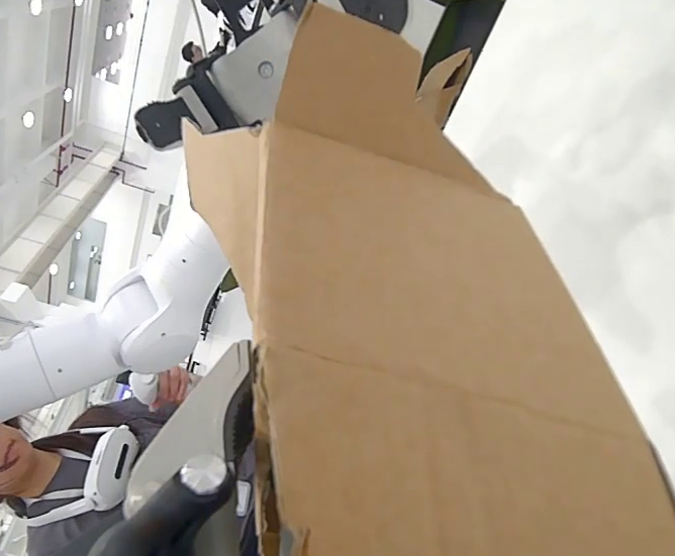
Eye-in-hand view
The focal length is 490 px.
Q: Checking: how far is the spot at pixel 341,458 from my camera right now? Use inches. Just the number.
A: 3.1
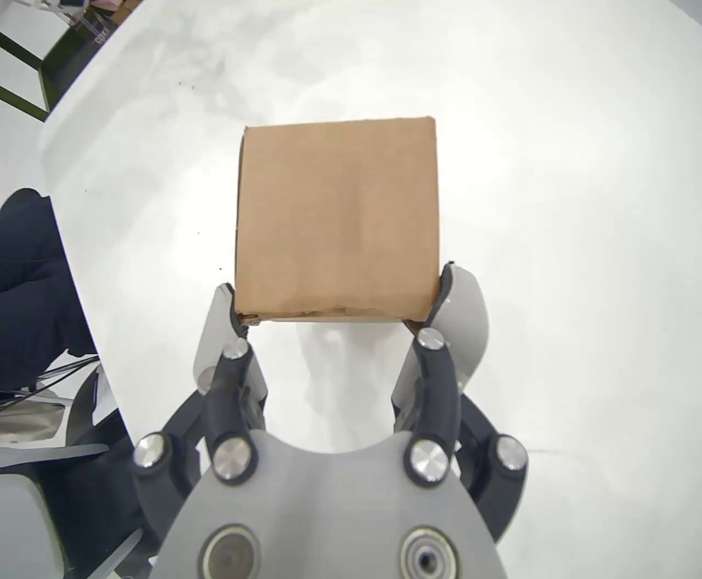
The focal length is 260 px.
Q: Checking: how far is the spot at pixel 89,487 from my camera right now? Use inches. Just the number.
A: 17.3
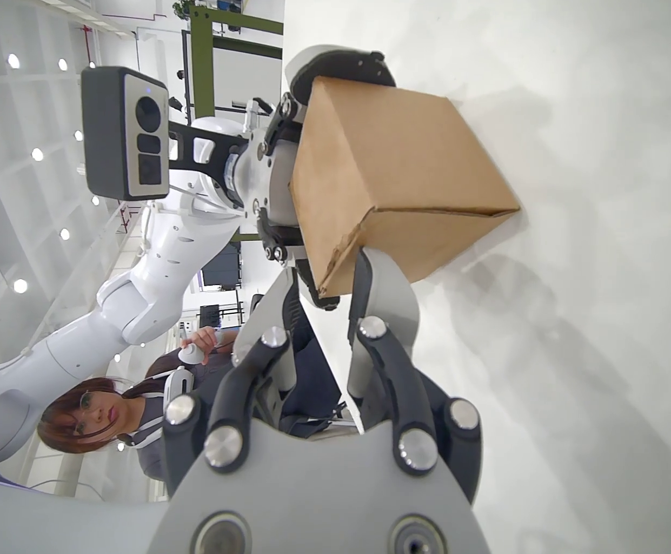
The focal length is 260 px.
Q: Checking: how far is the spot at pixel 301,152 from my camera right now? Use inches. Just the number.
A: 5.6
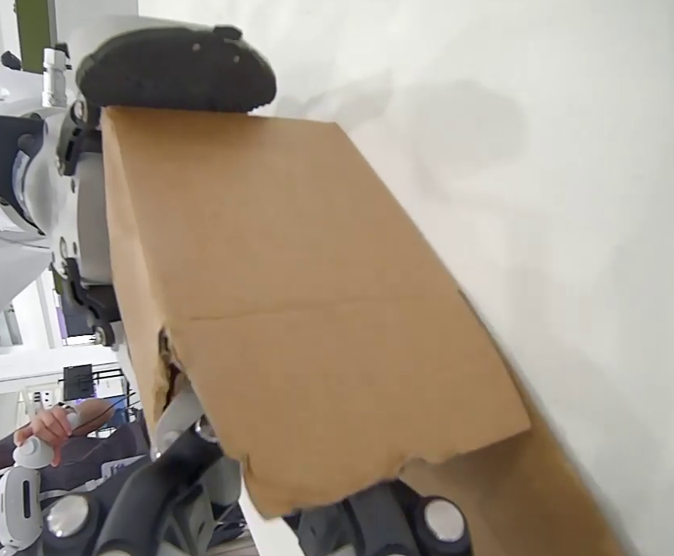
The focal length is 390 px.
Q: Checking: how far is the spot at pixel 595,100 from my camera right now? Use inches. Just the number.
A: 3.1
